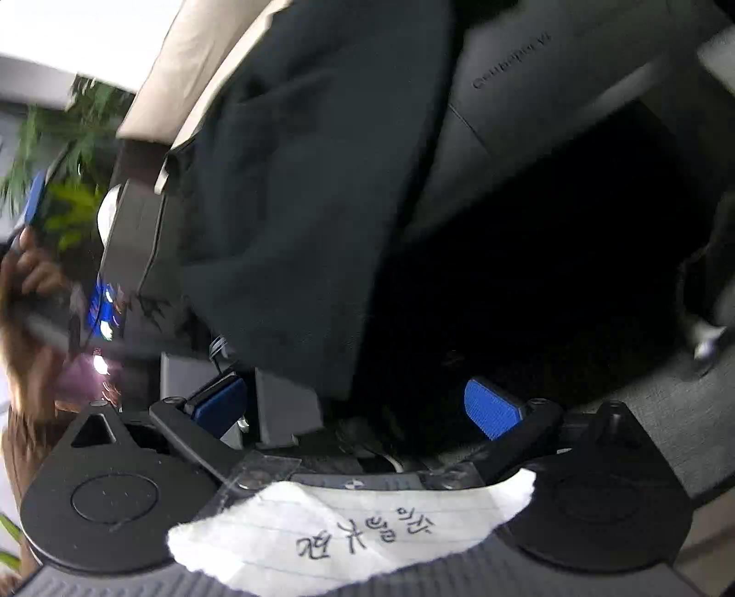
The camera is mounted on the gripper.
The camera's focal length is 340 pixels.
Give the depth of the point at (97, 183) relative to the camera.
56.5 inches

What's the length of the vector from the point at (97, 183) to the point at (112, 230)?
58.6 inches

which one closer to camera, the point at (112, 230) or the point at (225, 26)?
the point at (112, 230)

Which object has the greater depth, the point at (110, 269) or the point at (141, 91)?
the point at (141, 91)

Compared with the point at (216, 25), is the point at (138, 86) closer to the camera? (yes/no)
no

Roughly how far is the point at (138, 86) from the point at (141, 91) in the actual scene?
8.1 inches

